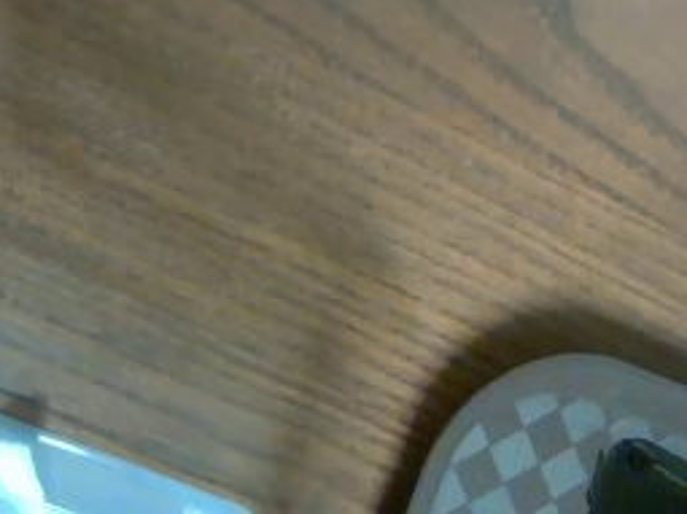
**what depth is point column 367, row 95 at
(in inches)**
10.0 inches or so.

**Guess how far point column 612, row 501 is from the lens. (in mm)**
Roughly 101 millimeters.

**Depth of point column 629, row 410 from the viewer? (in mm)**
Roughly 292 millimeters from the viewpoint.

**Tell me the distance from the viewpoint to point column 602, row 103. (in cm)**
It's 28.4 centimeters away.

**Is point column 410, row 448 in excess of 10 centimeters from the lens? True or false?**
true

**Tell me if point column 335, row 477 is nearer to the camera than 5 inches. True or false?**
false

